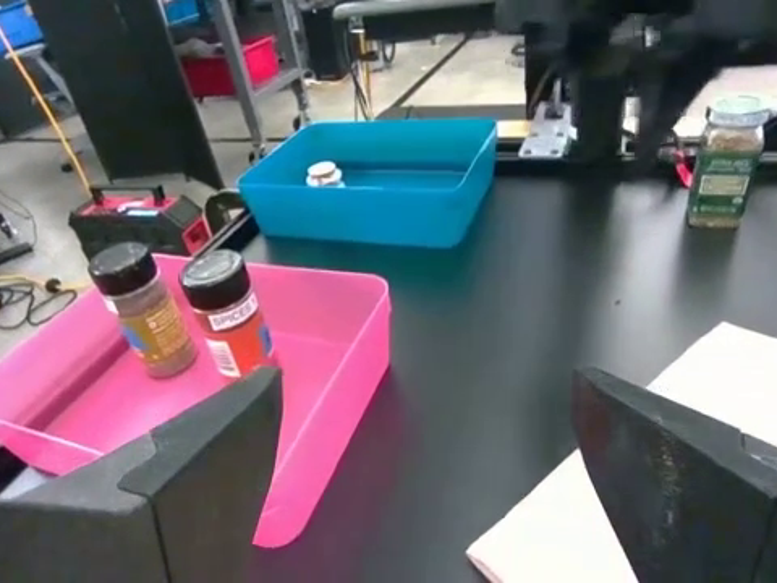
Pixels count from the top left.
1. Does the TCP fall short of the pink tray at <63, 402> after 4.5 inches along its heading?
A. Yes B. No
A
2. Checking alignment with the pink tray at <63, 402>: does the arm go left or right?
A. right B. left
B
